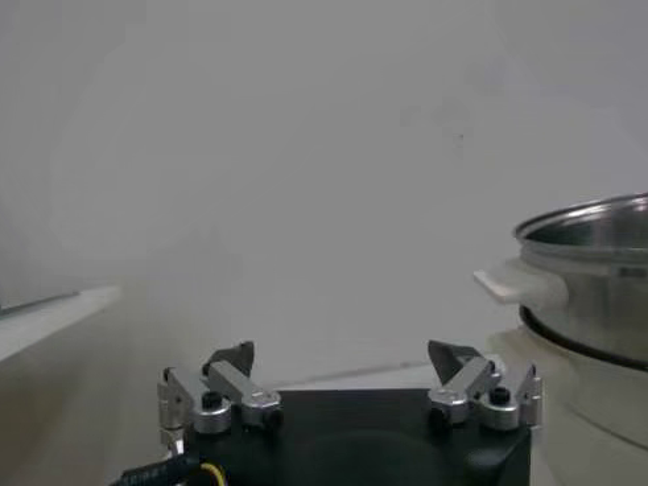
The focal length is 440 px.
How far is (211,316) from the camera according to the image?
2.204 ft

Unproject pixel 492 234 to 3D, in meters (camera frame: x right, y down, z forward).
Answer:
(0.245, -0.012, 0.631)

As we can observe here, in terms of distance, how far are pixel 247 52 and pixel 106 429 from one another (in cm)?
64.1

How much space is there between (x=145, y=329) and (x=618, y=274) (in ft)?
2.084

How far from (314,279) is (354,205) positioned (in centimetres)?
12.5

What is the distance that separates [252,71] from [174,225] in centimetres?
25.2

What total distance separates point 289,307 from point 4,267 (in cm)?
45.9

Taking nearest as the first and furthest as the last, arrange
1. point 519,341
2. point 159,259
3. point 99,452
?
point 519,341, point 159,259, point 99,452

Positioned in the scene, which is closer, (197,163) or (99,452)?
(197,163)

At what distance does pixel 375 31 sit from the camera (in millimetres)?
603

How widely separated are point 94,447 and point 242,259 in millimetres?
417

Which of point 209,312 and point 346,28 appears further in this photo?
point 209,312

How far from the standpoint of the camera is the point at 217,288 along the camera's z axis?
2.179 ft

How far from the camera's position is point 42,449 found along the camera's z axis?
0.722 metres

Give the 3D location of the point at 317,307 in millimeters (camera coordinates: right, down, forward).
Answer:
(-10, 97, 660)

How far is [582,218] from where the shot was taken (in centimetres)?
42.4

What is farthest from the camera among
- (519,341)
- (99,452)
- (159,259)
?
(99,452)

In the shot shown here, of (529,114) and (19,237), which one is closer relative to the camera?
(529,114)

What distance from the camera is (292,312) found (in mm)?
663

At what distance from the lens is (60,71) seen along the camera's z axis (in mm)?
630

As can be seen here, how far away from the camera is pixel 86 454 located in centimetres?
71.9

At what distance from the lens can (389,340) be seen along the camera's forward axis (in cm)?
66.1

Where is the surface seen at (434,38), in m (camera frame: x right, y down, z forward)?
(0.153, -0.281, 0.601)
